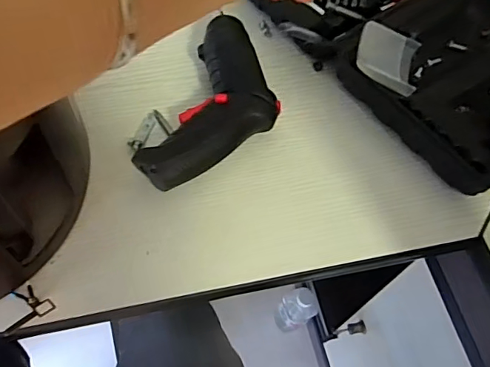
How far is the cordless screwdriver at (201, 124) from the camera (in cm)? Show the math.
Edges: (250, 38), (153, 186)
Actual size parallel to the image plane ~ 14.9 cm
Apparent size = sqrt((250 - 153)**2 + (186 - 38)**2) = 177 px
Focal length ~ 470 px
Depth = focal length * actual size / apparent size = 470 * 14.9 / 177 = 39.6 cm
